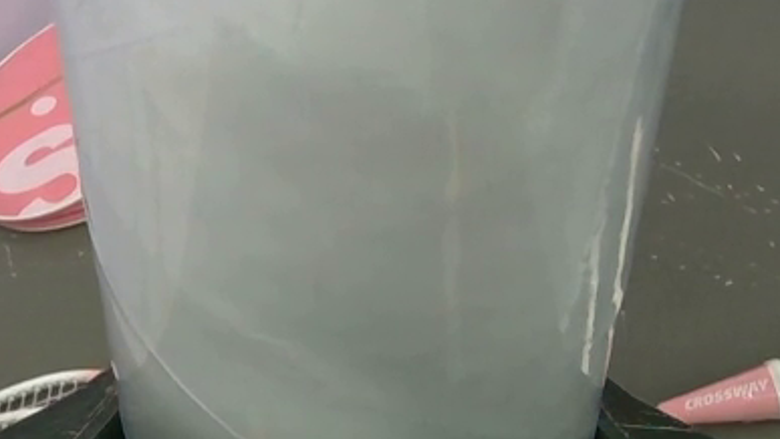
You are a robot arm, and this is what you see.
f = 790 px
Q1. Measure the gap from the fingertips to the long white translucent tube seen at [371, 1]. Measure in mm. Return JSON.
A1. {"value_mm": 95}

